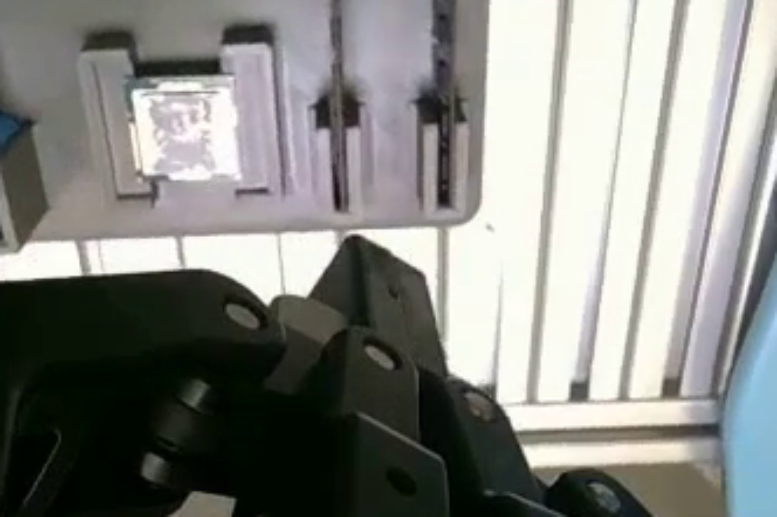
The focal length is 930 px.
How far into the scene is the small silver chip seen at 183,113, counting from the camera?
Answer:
313 millimeters.
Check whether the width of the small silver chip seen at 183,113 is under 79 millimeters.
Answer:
yes
